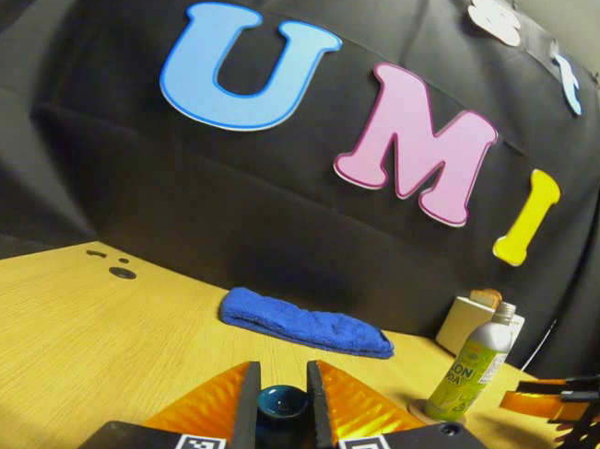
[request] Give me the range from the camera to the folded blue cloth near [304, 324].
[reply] 49.9 cm
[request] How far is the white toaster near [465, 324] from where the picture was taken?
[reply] 64.1 cm
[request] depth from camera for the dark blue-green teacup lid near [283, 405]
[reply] 10.6 cm
